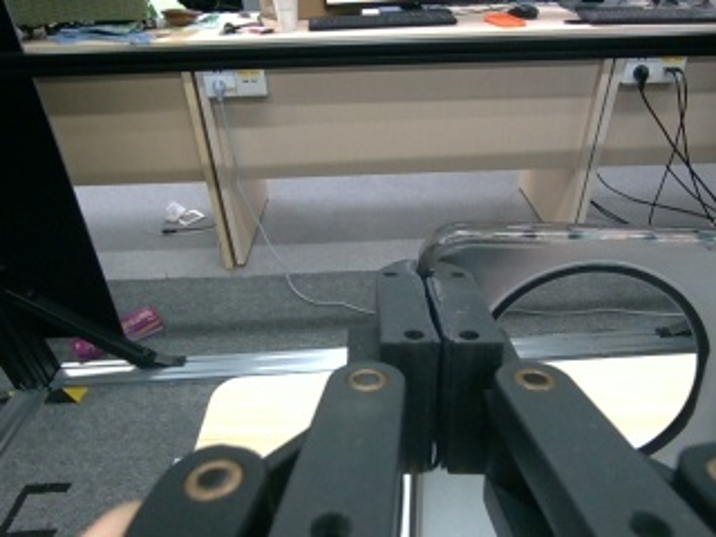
[INFO] sensor-to-point column 211, row 99 distance: 1.44 m
[INFO] point column 394, row 198 ↔ point column 600, row 126 distance: 0.93 m
[INFO] sensor-to-point column 394, row 198 distance: 2.18 m
[INFO] Distance (point column 705, row 142, point column 211, row 99): 1.53 m
[INFO] closest between point column 368, row 27 and point column 224, row 426: Point column 224, row 426
